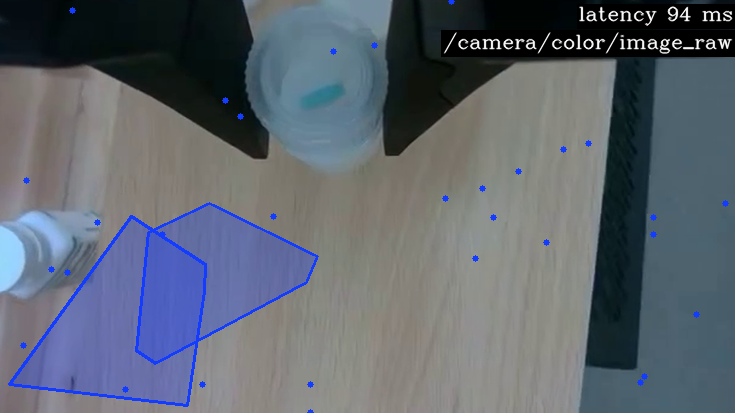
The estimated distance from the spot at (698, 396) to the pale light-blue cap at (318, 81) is 142.4 cm.
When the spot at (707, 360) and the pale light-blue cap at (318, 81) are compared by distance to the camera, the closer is the pale light-blue cap at (318, 81).
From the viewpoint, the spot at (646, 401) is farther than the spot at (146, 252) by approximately 89.0 cm.
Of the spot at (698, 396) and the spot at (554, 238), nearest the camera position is the spot at (554, 238).
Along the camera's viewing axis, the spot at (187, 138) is 15.1 cm out.
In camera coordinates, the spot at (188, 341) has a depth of 14.9 cm.
